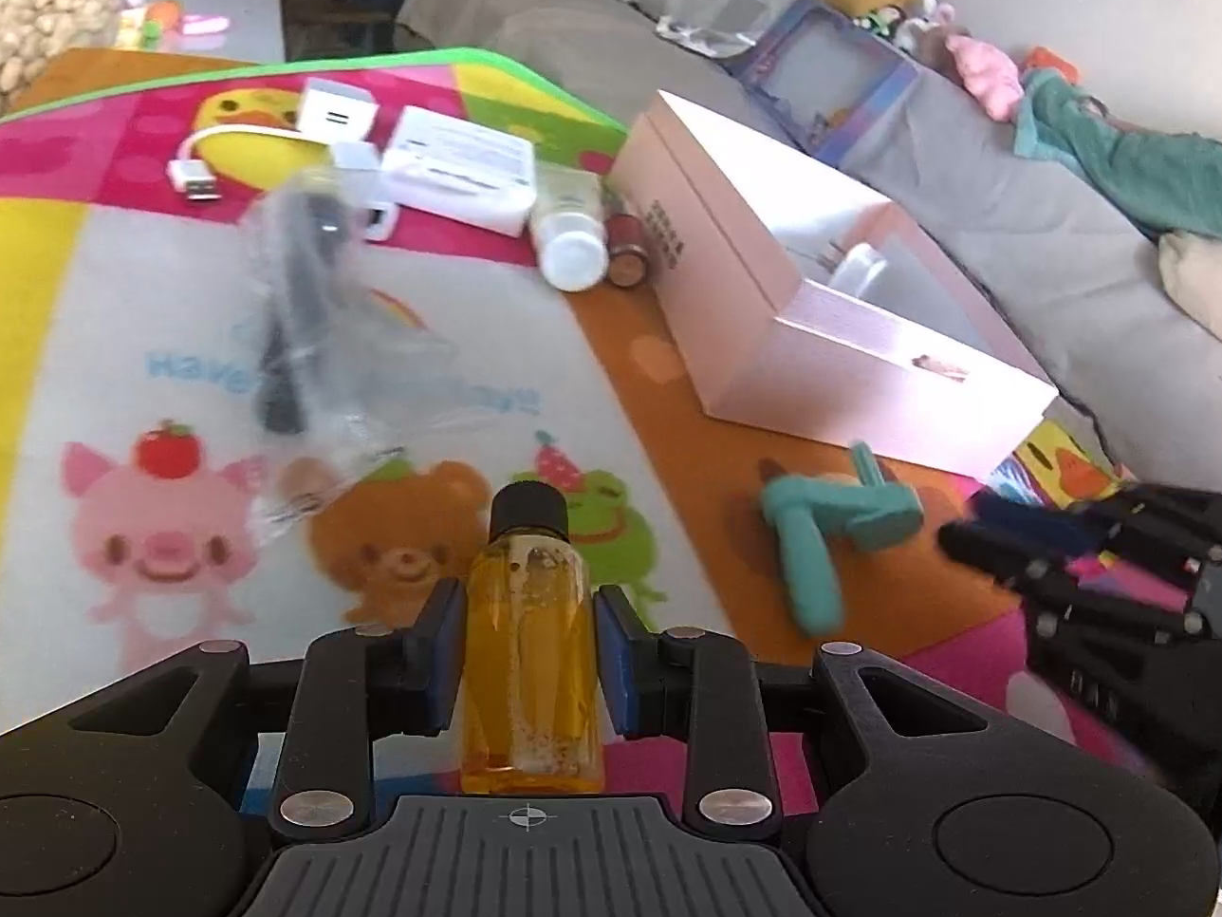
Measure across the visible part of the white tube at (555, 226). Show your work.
True span: about 3.2 cm
Endpoints: (529, 229), (604, 221)
Span in the image = sqrt((604 - 529)^2 + (229 - 221)^2) = 75 px
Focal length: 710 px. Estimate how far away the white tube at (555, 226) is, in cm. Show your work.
Depth = focal length * true span / span in the image = 710 * 3.2 / 75 = 30.3 cm
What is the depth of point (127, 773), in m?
0.060
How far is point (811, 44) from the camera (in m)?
1.238
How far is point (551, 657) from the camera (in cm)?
12.1
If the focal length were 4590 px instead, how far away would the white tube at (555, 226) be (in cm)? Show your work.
Depth = focal length * true span / span in the image = 4590 * 3.2 / 75 = 195.8 cm
